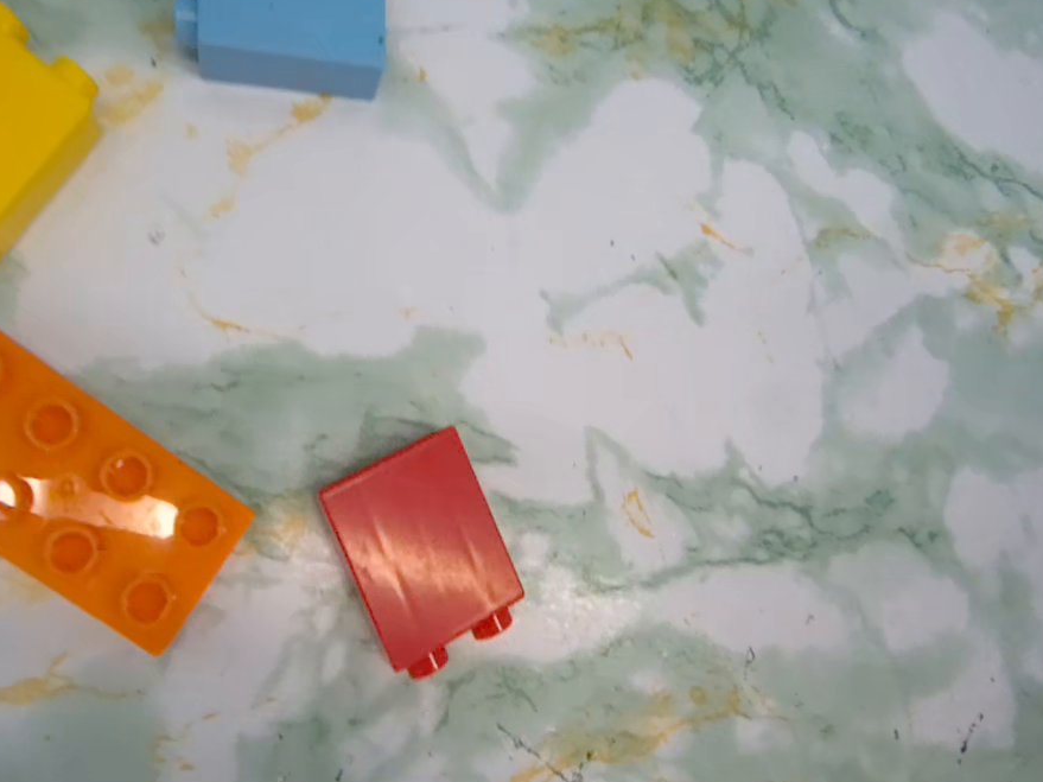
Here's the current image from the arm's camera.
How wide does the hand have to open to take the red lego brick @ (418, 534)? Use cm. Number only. 3.2
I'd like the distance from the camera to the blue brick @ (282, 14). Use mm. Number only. 165
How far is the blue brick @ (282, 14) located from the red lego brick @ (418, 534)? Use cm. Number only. 10.5
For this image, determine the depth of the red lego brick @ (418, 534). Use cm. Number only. 16.7
